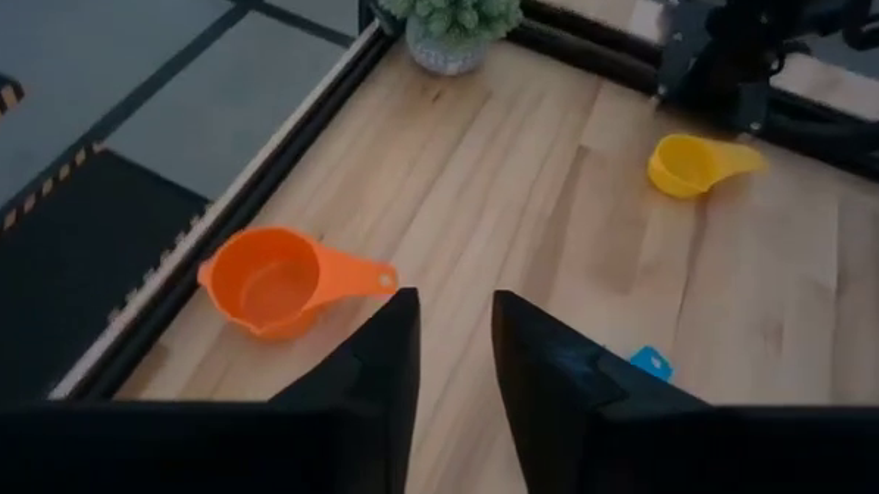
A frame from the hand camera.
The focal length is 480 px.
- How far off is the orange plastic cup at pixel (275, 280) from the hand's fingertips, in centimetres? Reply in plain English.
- The Euclidean distance from the gripper fingertips to the orange plastic cup at pixel (275, 280) is 32.8 cm.
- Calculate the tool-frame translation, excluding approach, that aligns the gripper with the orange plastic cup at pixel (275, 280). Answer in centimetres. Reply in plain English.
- The sideways and vertical offset from the gripper's axis to the orange plastic cup at pixel (275, 280) is 13.7 cm left and 12.1 cm down.
